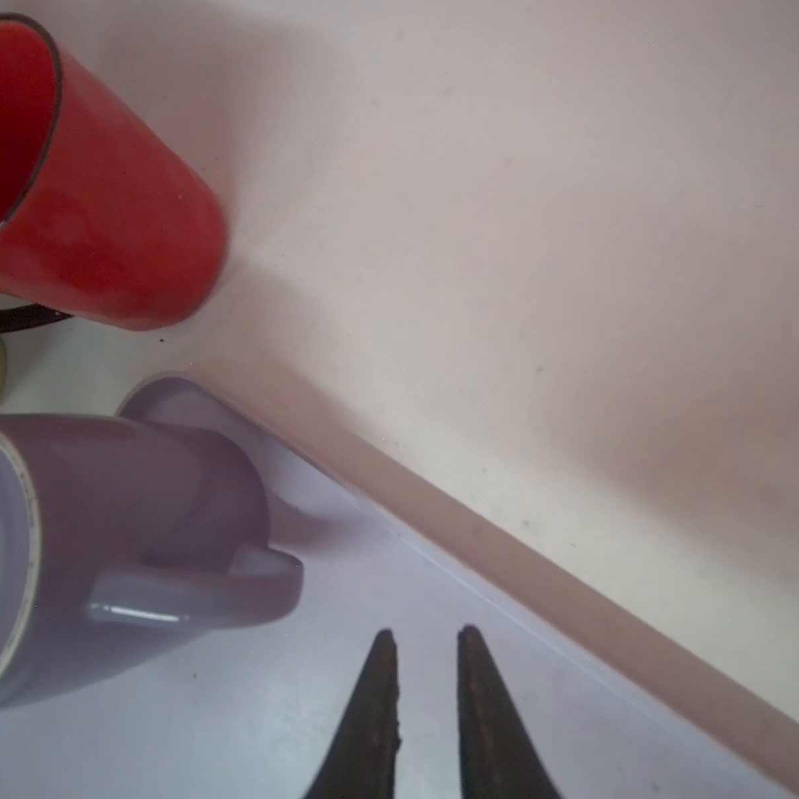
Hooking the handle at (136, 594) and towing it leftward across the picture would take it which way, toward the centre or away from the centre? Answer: away from the centre
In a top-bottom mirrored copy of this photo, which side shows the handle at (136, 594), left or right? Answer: left
